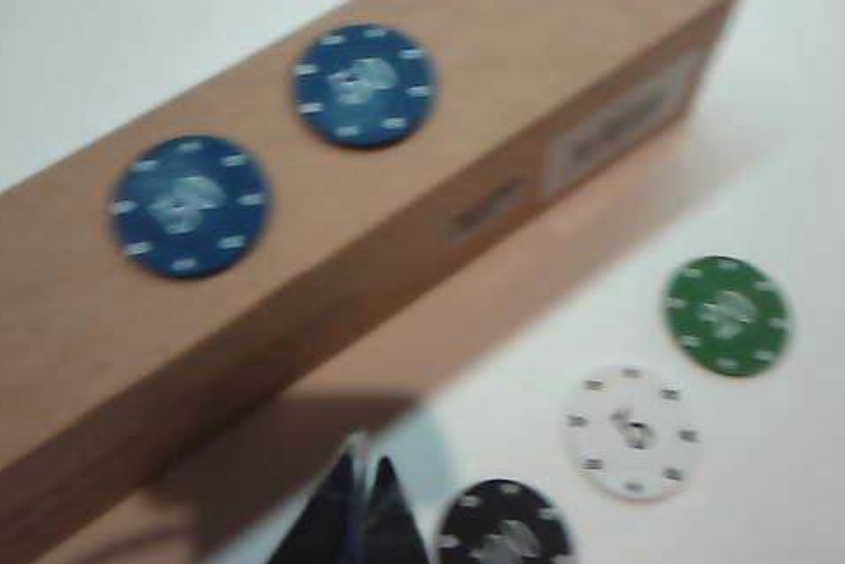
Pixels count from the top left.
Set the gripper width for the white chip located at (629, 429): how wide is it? around 3.9 cm
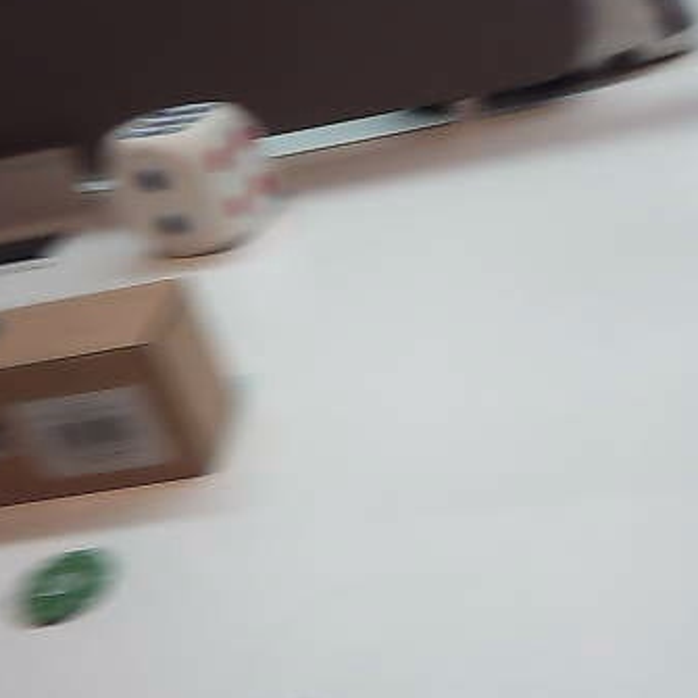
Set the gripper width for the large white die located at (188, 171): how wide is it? around 10.9 cm
